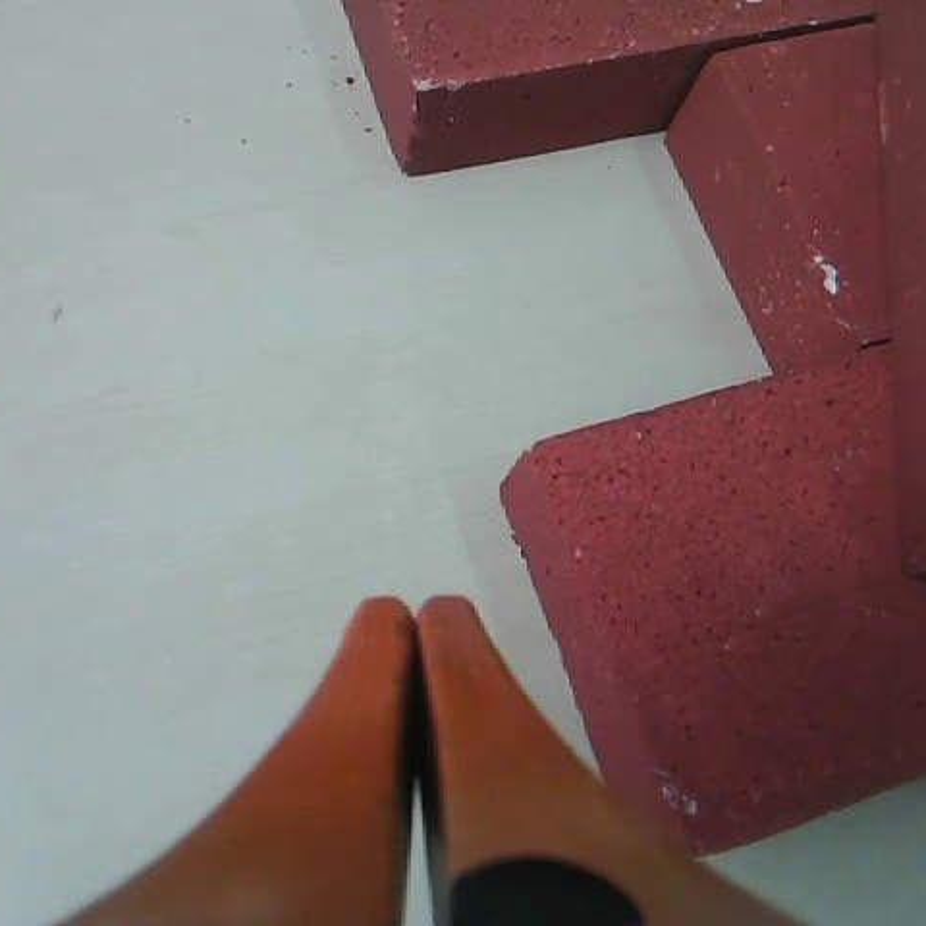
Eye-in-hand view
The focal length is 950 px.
**Question:** Tool tip moves 300 mm along its heading. Still short of the brick at (774, 136) afterwards? Return a boolean.
**Answer:** false

**Question:** right shift needed to reach the brick at (774, 136)? Return a boolean.
**Answer:** true

**Question:** As the gripper's camera sees it, which way, up or down, to aim at the brick at (774, 136)?
**Answer:** up

